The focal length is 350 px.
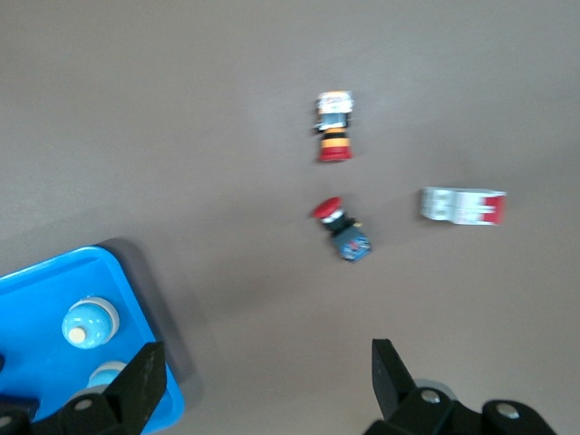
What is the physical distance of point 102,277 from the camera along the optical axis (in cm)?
45.4

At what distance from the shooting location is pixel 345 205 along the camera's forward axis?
1.451 ft

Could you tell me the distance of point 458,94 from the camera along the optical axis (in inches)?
16.44

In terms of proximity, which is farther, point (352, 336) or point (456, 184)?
point (352, 336)

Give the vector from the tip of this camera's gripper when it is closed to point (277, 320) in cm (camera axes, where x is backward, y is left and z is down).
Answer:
(-30.5, 0.8, 7.6)

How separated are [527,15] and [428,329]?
401 mm

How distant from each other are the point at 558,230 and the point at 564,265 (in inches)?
1.95

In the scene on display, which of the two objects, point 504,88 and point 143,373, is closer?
point 143,373

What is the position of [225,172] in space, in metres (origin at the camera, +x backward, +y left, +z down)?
(-0.434, 0.083, -0.057)

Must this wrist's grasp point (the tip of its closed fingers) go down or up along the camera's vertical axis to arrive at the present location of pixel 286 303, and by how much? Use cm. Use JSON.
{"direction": "down", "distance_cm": 5.2}

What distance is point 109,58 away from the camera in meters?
0.409

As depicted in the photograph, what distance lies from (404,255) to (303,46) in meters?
0.285

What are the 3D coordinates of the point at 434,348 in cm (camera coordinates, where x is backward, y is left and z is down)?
(-47.7, -19.5, 17.7)

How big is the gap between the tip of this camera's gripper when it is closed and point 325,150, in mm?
281

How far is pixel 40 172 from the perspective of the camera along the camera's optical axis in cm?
43.2

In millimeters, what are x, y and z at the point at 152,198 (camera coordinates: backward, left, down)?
(-438, 175, -26)

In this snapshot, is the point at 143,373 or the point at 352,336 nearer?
the point at 143,373

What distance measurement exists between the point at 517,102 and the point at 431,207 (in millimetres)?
166

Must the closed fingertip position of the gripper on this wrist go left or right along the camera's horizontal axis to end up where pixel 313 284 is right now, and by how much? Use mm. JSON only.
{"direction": "right", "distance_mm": 38}

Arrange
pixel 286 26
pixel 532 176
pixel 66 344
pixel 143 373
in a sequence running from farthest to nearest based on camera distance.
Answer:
1. pixel 66 344
2. pixel 532 176
3. pixel 286 26
4. pixel 143 373

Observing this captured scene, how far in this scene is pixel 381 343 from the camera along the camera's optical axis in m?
0.141

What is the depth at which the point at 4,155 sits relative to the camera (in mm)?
428

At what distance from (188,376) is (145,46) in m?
0.428

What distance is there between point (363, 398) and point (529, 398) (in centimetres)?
23.5

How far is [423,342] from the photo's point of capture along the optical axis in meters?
0.475

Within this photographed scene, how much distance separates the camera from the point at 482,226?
1.466 feet

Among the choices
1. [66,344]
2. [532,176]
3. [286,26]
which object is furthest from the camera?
[66,344]
